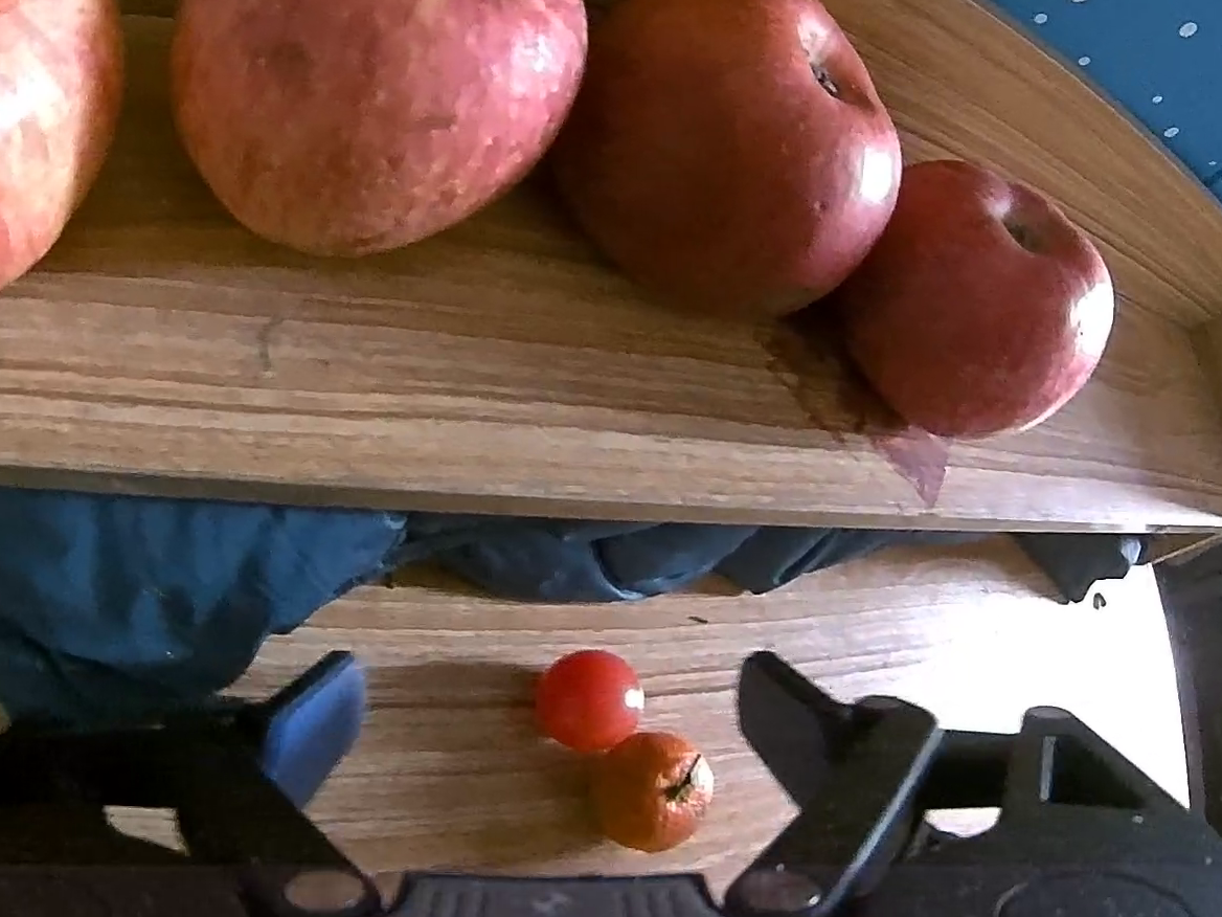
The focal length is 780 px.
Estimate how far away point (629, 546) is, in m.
0.186
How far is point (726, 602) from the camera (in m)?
0.218
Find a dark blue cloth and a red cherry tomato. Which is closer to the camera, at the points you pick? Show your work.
Dark blue cloth: pixel (126, 577), depth ≈ 12.6 cm
Red cherry tomato: pixel (590, 698), depth ≈ 17.3 cm
Depths: 12.6 < 17.3
Closer: dark blue cloth
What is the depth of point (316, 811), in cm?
15.7
